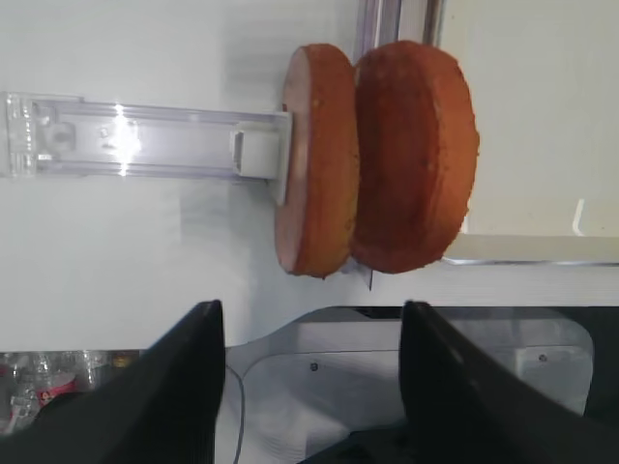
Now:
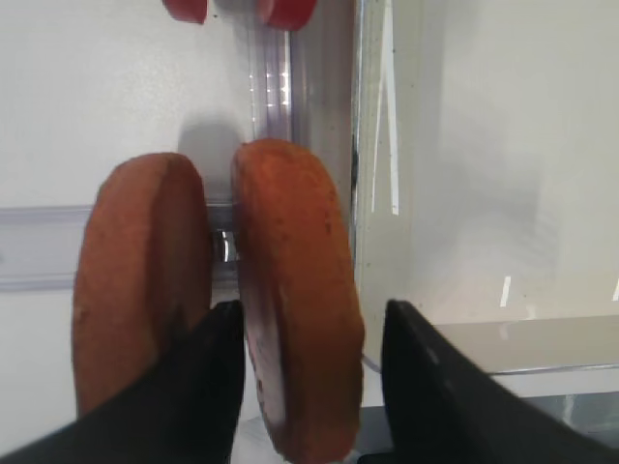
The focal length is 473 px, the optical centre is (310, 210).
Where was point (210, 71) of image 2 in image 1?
[324, 14]
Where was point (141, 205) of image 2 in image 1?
[339, 55]
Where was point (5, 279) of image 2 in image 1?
[142, 167]
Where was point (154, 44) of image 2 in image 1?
out of view
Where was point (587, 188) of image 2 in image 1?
[576, 131]
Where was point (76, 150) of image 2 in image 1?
[218, 65]
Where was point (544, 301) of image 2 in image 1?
[543, 220]
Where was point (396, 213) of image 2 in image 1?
hidden
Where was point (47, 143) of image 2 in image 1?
[197, 57]
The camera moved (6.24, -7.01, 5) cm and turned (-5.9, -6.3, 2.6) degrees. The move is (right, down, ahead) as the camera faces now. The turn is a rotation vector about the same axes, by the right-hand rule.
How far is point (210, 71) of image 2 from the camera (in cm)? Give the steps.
Match in image 1: (324, 14)
Lens distortion: small
Without the rotation = (324, 14) rotated by (5.9, 6.3, -2.6) degrees = (368, -50)
Parallax in x = 368 - 210 = 158 px
Pixels from centre = 368 - 310 = 58 px
Depth = (focal length * move right - pixels from centre * move ahead) / parallax = (473 * 6.24 - 58 * 5) / 158 = (2951.52 - 290) / 158 = 2661.52 / 158 = 16.8 cm
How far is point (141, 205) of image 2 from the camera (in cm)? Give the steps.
Match in image 1: (339, 55)
Lens distortion: small
Without the rotation = (339, 55) rotated by (5.9, 6.3, -2.6) degrees = (385, -6)
Parallax in x = 385 - 141 = 244 px
Pixels from centre = 385 - 310 = 75 px
Depth = (focal length * move right - pixels from centre * move ahead) / parallax = (473 * 6.24 - 75 * 5) / 244 = (2951.52 - 375) / 244 = 2576.52 / 244 = 10.6 cm
